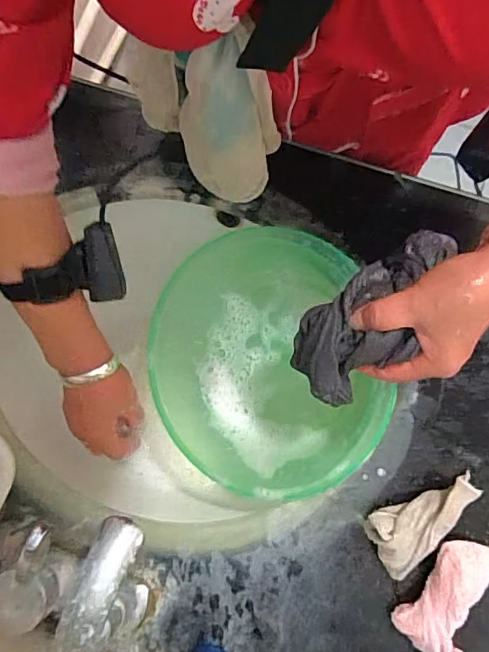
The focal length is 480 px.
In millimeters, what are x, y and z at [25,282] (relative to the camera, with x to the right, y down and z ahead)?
(-184, -36, 406)

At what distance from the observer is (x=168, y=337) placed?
0.51m

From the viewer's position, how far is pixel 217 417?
1.744 feet

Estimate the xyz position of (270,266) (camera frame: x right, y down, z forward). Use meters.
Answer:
(0.027, -0.062, 0.505)

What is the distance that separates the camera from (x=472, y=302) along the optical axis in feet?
1.06

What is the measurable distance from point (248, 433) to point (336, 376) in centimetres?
17.6

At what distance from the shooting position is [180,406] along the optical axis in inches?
20.05

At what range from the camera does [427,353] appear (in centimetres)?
35.1

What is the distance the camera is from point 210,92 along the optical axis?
13.98 inches

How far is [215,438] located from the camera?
514 millimetres

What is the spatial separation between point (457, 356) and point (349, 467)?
0.448 ft

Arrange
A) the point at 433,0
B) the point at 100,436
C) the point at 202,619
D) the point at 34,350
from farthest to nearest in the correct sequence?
the point at 34,350 → the point at 100,436 → the point at 202,619 → the point at 433,0

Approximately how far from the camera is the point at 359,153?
1.688 feet

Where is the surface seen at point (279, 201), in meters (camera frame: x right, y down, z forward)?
(0.037, -0.131, 0.509)

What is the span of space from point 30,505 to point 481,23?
0.50 m

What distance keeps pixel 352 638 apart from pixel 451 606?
92 millimetres

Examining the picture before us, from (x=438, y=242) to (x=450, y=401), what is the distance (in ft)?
0.57

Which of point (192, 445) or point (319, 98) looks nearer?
point (319, 98)

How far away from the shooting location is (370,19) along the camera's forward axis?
267 mm

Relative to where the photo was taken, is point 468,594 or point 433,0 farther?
point 468,594

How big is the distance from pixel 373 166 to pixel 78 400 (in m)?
0.39

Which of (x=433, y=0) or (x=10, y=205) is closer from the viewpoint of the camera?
(x=433, y=0)

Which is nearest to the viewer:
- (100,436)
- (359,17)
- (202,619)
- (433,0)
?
(433,0)
